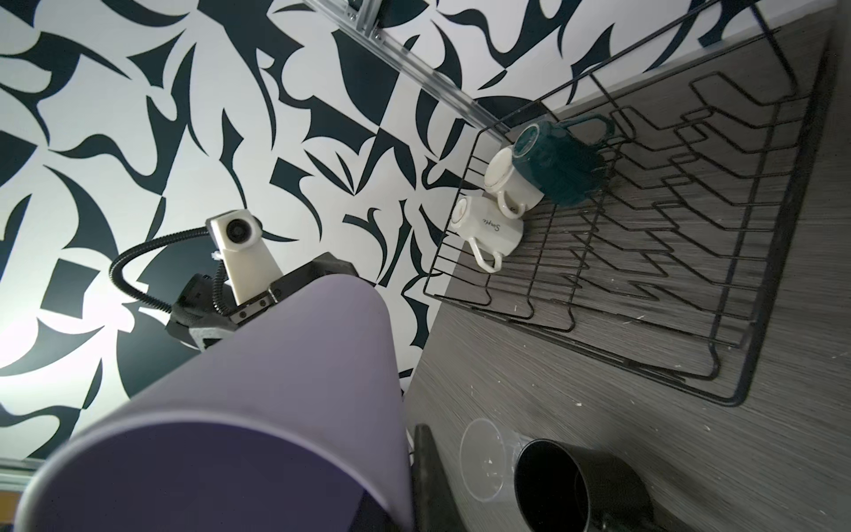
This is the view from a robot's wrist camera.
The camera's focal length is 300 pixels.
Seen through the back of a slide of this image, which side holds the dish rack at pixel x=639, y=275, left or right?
Left.
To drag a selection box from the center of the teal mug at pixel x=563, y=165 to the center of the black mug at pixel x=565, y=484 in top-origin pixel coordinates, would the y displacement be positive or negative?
Positive.
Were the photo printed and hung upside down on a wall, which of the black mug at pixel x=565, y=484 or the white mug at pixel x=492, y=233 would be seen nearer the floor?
The white mug.
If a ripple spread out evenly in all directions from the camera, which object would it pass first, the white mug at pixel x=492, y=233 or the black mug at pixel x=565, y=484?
The black mug.
